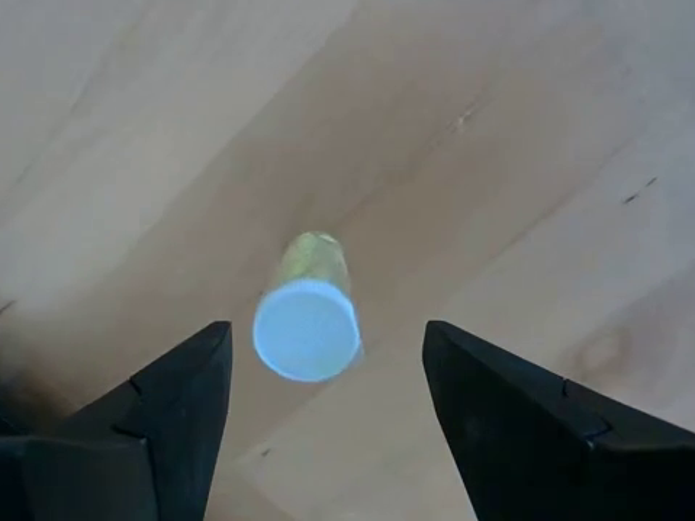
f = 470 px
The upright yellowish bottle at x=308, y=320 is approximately 24 mm in width.
